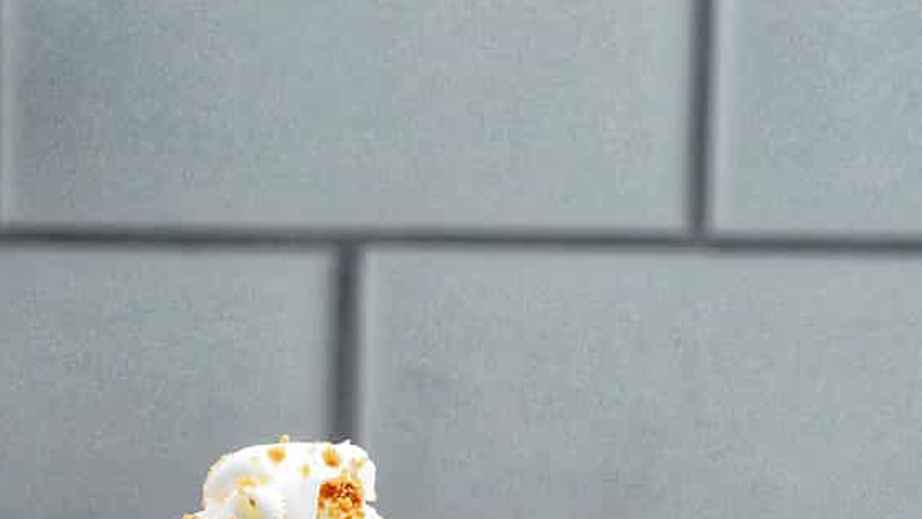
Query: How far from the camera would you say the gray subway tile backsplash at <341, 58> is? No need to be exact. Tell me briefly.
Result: Looks like 943 mm.
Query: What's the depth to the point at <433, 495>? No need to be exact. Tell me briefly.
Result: 965 mm.
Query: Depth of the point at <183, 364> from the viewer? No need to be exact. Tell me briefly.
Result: 960 mm from the camera.
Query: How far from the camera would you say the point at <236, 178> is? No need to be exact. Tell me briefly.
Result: Depth: 949 mm.
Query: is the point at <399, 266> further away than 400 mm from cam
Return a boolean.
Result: true
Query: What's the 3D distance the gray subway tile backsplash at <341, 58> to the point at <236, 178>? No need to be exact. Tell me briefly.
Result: 35 mm or so.
